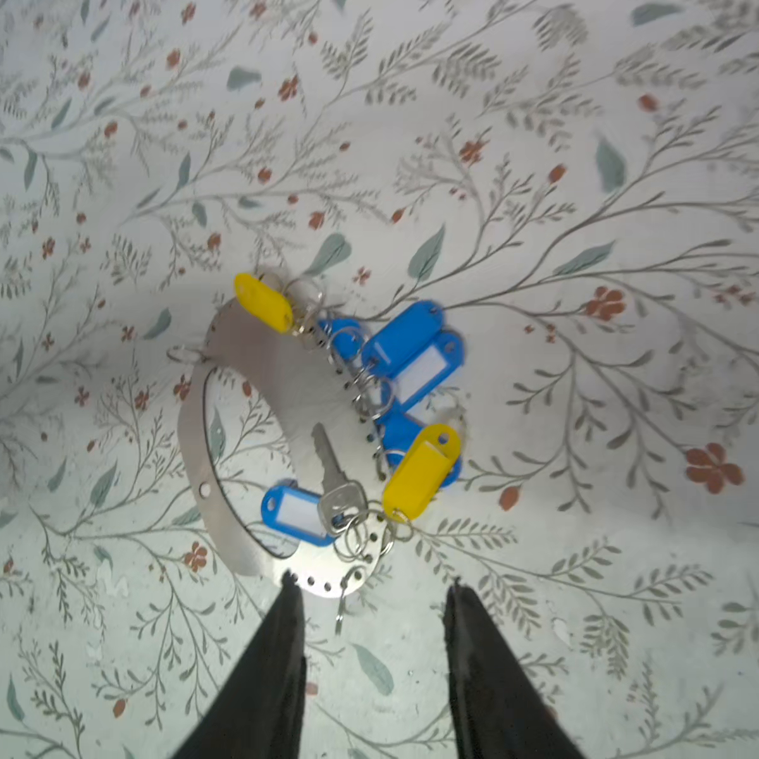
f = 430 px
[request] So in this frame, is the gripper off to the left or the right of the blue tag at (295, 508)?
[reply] right
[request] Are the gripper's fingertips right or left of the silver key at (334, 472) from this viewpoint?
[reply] right
